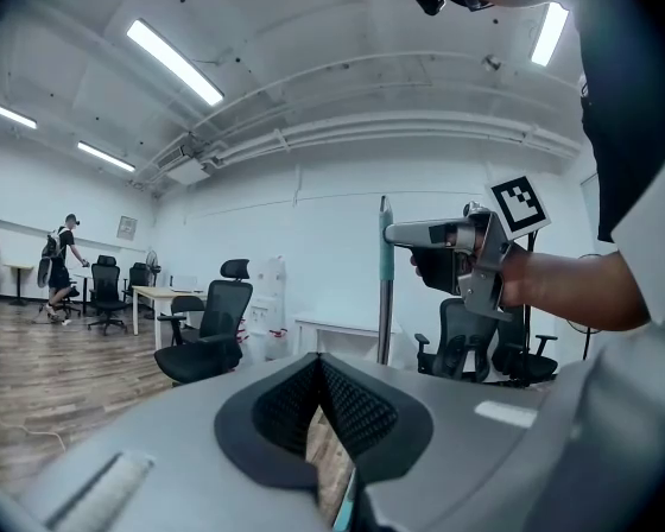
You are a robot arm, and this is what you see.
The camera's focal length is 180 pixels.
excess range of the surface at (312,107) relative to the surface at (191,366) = 1.27 m
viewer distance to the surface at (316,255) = 2.09 m
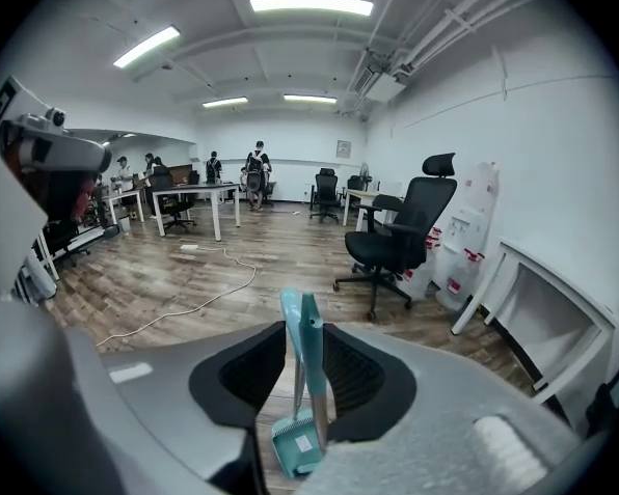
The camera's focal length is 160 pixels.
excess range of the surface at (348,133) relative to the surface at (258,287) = 2.95 m
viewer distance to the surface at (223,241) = 2.03 m
